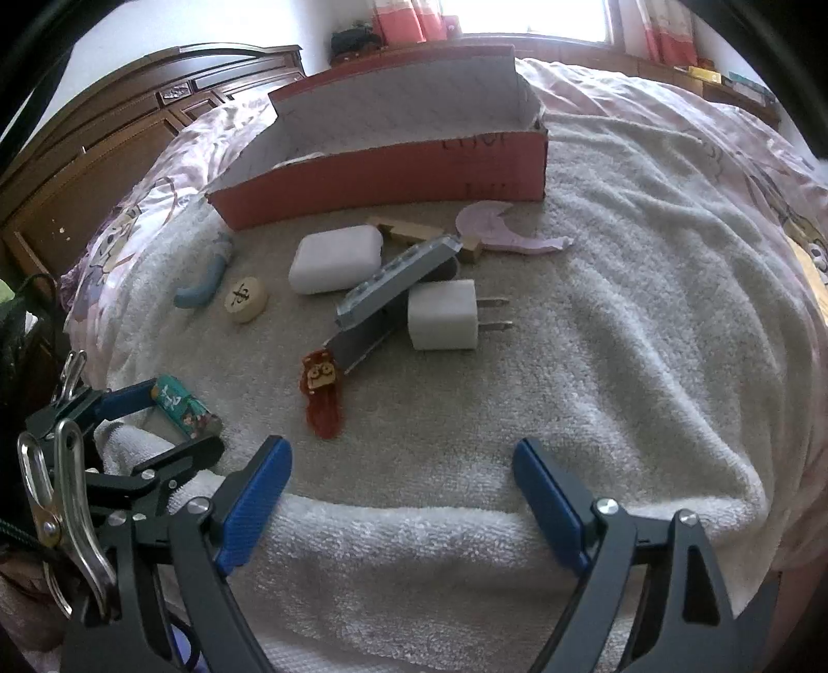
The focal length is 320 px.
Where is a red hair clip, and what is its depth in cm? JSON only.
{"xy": [324, 398], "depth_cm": 13.8}
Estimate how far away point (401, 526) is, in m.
0.093
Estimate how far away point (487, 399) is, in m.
0.128
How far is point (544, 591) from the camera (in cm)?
7.5
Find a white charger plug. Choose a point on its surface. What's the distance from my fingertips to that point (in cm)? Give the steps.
Where the fingertips would meet: pixel (403, 441), depth ≈ 12.9 cm
White charger plug: pixel (444, 316), depth ≈ 12.6 cm
Ahead = object depth - fingertip depth = 12.6 - 12.9 = -0.3 cm
Right of the fingertips ≈ 1.7 cm
Down from the fingertips ≈ -5.2 cm
Straight-line distance = √(ahead² + right² + down²) = √((-0.3)² + 1.7² + (-5.2)²) = 5.5 cm
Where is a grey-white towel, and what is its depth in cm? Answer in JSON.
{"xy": [621, 337], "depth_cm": 12.1}
